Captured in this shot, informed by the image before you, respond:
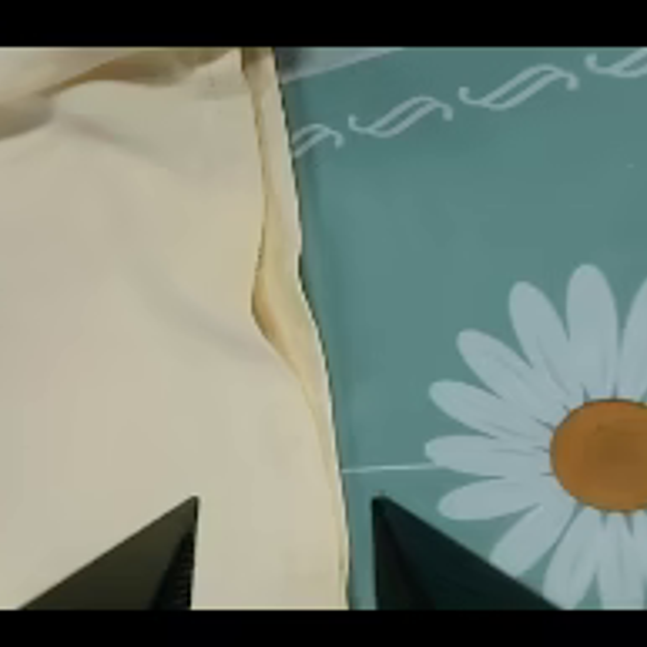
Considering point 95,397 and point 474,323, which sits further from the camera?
point 95,397

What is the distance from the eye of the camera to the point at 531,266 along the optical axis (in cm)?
24.2

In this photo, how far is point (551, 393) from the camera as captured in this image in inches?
9.79

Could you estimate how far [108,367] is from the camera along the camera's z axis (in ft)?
1.01

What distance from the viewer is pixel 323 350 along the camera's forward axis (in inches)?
10.73

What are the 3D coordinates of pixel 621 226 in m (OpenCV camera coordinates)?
(0.086, -0.028, 0.231)

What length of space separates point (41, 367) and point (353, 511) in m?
0.14

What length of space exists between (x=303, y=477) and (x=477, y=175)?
0.411 ft

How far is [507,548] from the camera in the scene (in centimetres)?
26.6

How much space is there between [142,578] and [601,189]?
0.17 metres

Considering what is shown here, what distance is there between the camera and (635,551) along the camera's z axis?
25.1 centimetres

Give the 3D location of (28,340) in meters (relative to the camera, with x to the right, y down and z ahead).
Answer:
(-0.124, 0.007, 0.317)

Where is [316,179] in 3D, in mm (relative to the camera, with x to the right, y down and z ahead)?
(-2, -48, 258)

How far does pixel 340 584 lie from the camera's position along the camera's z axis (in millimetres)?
292

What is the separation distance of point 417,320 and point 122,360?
121mm

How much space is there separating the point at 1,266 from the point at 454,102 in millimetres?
192

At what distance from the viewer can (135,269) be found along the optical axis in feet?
0.95

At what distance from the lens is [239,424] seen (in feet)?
0.96

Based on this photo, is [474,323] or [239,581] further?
[239,581]

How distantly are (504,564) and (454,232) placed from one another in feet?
0.38

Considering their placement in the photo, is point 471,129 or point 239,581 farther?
point 239,581
